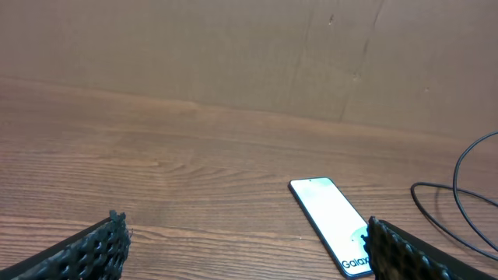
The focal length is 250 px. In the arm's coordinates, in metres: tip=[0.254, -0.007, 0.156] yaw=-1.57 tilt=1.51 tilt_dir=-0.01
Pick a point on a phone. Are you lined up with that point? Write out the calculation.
Phone: pixel (338, 222)
Going straight down, the gripper lands: below the image
Gap right in the image ~ 0.148 m
Gap up in the image ~ 0.169 m
Image right, in the arm's axes = (cos(yaw), sin(yaw)) = (cos(-1.57), sin(-1.57)) = (0.001, -1.000)
Image up, in the arm's axes = (-sin(yaw), cos(yaw)) = (1.000, 0.001)
Move = gap right * image right + gap up * image up = 0.148 * (0.001, -1.000) + 0.169 * (1.000, 0.001) = (0.169, -0.148) m
Goal = tip + move = (0.254, -0.007) + (0.169, -0.148) = (0.423, -0.155) m
Distance to move = sqrt(0.169**2 + (-0.148)**2) = 0.225 m
Lined up (within 0.02 m)? 0.225 >= 0.02, so no
